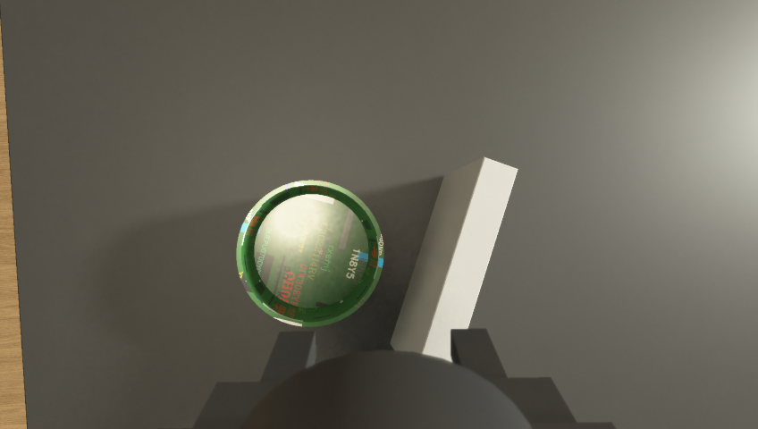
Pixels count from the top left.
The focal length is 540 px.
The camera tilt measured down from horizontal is 83°.
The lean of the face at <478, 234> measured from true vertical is 90°.
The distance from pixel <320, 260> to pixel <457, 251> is 178 mm.
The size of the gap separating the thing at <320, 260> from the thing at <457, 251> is 42 mm.
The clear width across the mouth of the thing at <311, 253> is 127 mm.
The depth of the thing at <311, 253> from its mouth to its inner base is 66 mm.
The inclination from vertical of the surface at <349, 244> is 90°.
